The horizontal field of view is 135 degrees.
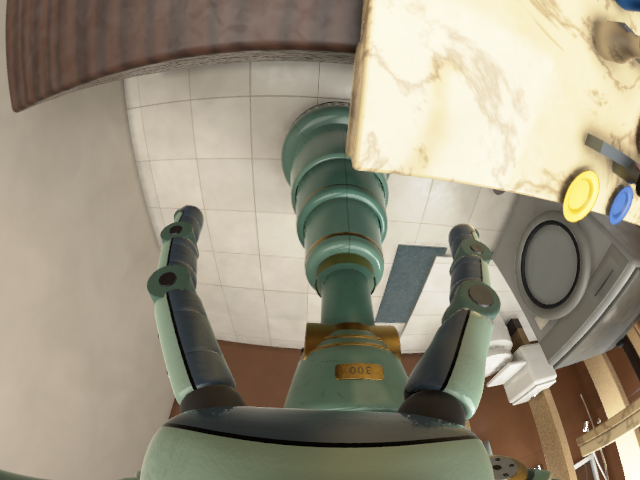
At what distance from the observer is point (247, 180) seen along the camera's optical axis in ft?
4.304

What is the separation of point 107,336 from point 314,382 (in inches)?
52.83

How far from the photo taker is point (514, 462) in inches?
7.50

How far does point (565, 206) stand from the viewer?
1.143 ft

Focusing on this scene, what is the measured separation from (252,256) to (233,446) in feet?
5.345

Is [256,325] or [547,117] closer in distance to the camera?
[547,117]

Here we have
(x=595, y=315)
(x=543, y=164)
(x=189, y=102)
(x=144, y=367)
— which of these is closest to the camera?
(x=543, y=164)

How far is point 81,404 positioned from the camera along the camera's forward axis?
0.742 metres

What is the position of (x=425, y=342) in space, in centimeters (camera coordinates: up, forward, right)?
(-86.2, 206.6, 88.8)

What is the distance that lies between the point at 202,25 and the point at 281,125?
0.889m

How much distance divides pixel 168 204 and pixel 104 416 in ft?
4.109

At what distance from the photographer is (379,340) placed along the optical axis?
0.366 m

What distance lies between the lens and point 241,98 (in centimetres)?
106.9

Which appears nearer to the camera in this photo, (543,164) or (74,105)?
(543,164)

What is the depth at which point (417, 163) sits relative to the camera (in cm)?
34.5

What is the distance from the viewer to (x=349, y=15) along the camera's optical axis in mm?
279

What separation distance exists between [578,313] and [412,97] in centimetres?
119.5

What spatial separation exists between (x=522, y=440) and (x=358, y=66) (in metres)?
2.720

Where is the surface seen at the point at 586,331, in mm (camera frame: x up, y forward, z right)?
(-384, 704, 1119)

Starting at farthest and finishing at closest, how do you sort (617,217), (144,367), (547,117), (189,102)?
(144,367), (189,102), (617,217), (547,117)

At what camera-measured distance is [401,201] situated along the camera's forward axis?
135.5 cm

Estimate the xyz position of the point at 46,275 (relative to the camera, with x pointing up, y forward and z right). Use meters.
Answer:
(-0.137, 0.667, -1.057)

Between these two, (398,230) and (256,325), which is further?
(256,325)
